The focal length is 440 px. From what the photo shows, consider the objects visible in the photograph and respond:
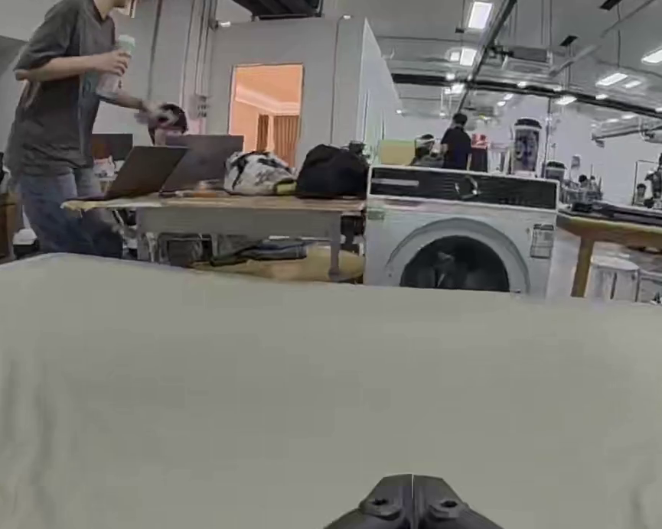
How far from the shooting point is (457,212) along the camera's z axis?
49.25 inches

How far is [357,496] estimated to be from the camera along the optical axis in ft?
1.05

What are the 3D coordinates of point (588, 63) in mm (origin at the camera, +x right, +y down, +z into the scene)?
(4845, -4091, 6905)

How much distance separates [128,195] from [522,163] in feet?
4.31

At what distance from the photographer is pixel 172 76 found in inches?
221.58

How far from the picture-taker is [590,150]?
6.81 metres

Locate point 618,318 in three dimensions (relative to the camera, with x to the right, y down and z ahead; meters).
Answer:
(0.613, 0.112, 0.787)

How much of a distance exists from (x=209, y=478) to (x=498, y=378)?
0.38 m

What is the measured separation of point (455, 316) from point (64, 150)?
163.7 cm

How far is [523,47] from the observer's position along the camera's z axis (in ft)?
24.10

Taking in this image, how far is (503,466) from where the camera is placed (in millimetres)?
348

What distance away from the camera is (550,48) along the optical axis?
7275 millimetres

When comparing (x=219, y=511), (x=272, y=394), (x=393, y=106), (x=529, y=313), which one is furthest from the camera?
(x=393, y=106)

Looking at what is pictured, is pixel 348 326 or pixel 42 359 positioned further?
pixel 348 326

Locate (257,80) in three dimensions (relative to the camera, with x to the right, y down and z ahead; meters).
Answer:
(-1.232, -2.883, 6.494)

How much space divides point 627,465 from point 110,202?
1474 mm

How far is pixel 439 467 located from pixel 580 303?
0.73 meters

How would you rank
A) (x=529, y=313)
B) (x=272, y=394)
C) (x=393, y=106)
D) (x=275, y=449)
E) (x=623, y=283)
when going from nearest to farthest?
(x=275, y=449)
(x=272, y=394)
(x=529, y=313)
(x=623, y=283)
(x=393, y=106)

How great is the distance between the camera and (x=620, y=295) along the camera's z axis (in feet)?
6.43

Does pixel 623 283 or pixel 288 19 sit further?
pixel 288 19

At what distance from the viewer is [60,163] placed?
154.1 cm

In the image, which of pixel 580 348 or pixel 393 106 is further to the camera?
pixel 393 106

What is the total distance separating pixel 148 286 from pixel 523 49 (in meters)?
8.60
